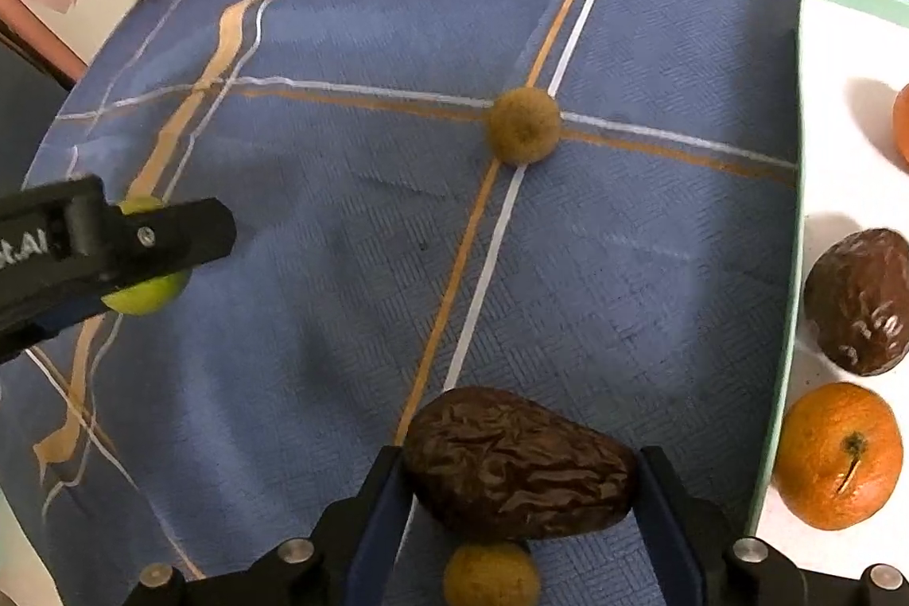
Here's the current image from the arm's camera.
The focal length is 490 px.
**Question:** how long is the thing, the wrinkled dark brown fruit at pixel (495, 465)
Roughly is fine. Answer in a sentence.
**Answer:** The longest measurement of the wrinkled dark brown fruit at pixel (495, 465) is around 0.05 metres.

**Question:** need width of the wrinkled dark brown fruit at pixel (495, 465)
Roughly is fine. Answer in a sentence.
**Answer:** Measured across, the wrinkled dark brown fruit at pixel (495, 465) comes to 0.03 metres.

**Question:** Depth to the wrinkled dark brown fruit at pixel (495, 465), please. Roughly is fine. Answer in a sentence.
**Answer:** The distance between the lens and the wrinkled dark brown fruit at pixel (495, 465) is 0.10 metres.

